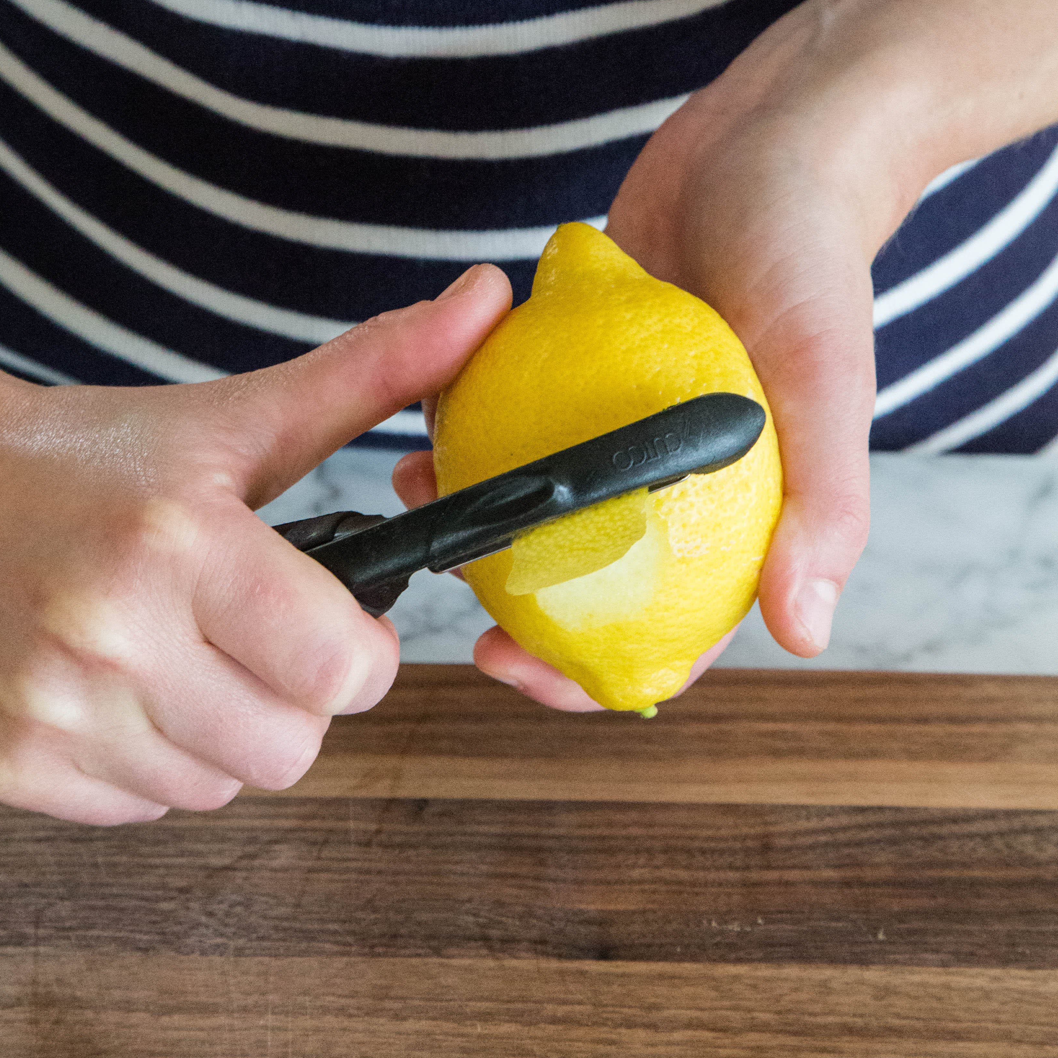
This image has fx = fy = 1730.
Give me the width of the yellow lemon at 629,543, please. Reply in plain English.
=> Side to side, the width of the yellow lemon at 629,543 is about 6.4 centimeters.
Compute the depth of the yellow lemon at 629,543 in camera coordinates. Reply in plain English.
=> The yellow lemon at 629,543 has a depth from the camera of 31.0 centimeters.
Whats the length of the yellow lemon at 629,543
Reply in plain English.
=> The length of the yellow lemon at 629,543 is about 9.2 centimeters.
